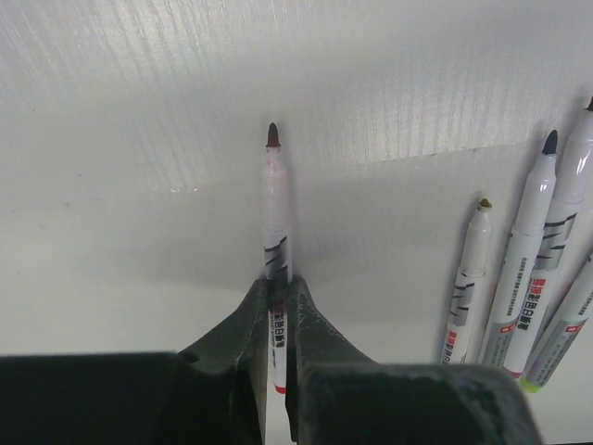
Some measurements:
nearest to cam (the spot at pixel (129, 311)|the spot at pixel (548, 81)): spot at pixel (548, 81)
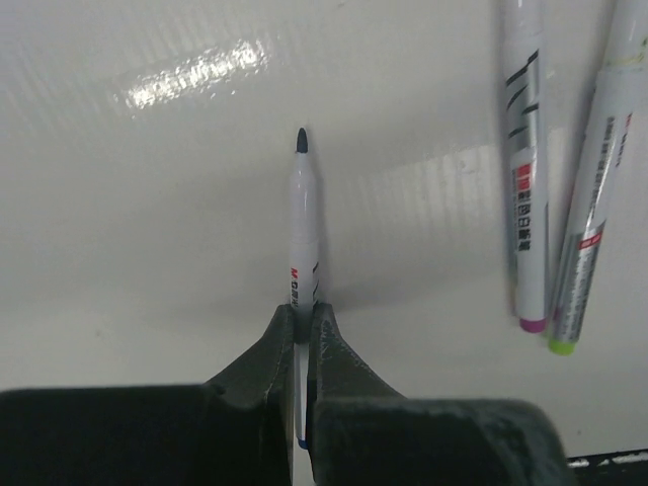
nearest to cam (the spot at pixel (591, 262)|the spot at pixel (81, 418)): spot at pixel (81, 418)
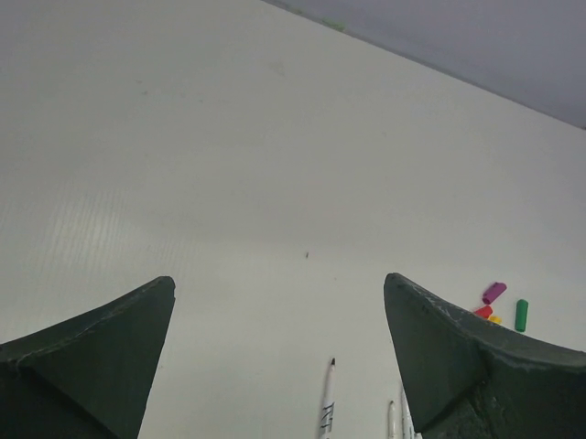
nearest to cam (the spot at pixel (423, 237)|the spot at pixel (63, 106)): spot at pixel (63, 106)
